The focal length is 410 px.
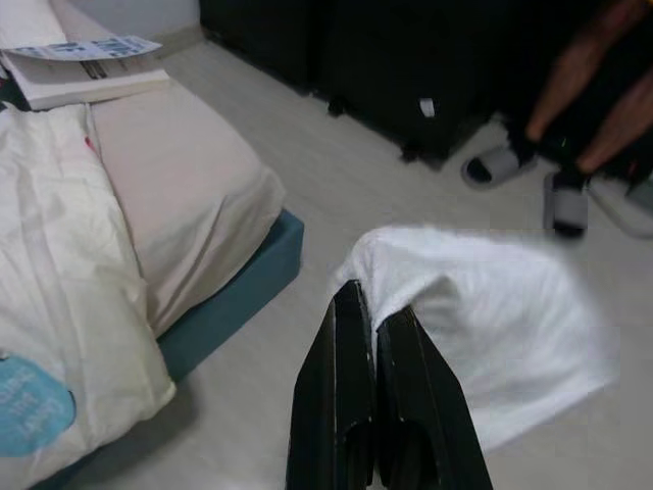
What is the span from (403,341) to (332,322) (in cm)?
1.4

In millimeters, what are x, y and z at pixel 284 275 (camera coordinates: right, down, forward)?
(-94, 66, 910)

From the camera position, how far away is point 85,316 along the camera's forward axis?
0.46 metres

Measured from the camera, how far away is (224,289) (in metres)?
0.74

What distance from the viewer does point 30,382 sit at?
0.42 meters

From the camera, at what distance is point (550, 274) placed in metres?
0.12

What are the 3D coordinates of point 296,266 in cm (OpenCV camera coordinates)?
(-6.9, 5.0, 93.5)

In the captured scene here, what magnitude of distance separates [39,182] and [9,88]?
210 mm

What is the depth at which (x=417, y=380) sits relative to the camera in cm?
7.1

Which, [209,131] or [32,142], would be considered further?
[209,131]

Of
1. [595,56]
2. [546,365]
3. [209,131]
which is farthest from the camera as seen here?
[595,56]

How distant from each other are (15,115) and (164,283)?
0.997 ft

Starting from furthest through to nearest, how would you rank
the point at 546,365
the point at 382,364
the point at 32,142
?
the point at 32,142
the point at 546,365
the point at 382,364

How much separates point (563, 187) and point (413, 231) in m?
1.26

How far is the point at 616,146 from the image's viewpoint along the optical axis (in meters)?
1.03

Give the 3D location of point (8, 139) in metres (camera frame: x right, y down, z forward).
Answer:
(-0.401, -0.134, 0.516)

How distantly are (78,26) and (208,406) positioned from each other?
744 mm

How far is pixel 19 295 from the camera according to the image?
422 millimetres

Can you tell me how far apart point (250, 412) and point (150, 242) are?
0.47 metres

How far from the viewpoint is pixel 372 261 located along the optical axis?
95 millimetres

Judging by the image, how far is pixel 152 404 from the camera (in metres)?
0.54

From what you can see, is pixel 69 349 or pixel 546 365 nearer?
pixel 546 365

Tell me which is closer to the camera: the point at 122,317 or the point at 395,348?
the point at 395,348
